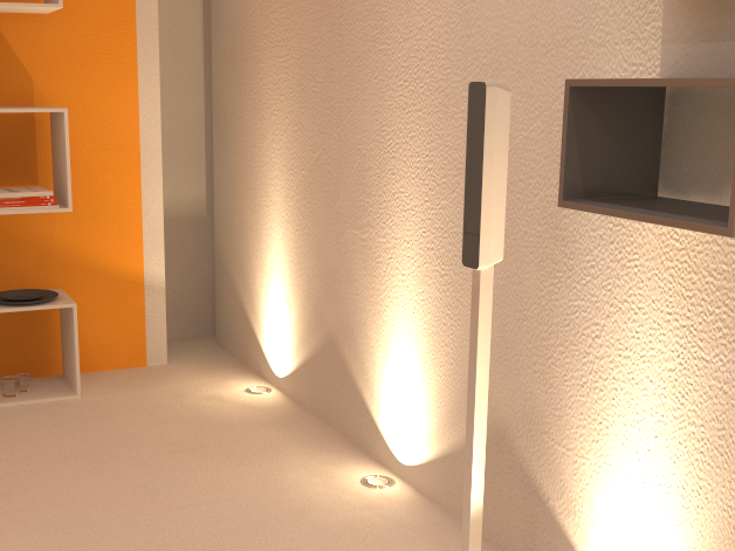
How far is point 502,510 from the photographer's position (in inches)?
117

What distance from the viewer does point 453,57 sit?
3064mm

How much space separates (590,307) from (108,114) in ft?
9.01

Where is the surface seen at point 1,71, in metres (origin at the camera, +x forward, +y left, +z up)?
(4.35, 1.55, 0.87)

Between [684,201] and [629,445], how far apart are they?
1.97 ft

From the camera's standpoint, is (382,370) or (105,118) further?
(105,118)

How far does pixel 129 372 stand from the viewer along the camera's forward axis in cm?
474

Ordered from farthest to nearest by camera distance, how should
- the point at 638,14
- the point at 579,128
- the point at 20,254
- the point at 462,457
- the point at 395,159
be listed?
the point at 20,254
the point at 395,159
the point at 462,457
the point at 638,14
the point at 579,128

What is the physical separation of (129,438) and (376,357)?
101 cm

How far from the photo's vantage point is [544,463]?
2774 millimetres

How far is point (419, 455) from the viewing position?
340cm

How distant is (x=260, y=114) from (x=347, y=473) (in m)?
1.72

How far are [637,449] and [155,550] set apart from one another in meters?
1.38

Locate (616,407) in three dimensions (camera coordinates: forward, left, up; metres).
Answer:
(2.50, -0.59, -0.31)

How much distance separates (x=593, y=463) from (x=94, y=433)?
207 centimetres

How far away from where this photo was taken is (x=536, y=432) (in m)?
2.80

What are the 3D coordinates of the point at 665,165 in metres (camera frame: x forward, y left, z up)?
(2.31, -0.64, 0.24)

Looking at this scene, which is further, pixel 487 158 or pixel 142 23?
pixel 142 23

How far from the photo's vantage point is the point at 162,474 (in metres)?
3.50

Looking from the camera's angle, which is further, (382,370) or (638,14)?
(382,370)

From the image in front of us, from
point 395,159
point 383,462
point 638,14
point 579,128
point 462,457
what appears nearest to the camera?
point 579,128

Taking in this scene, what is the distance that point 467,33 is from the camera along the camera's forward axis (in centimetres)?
299

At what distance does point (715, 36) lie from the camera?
7.11 feet
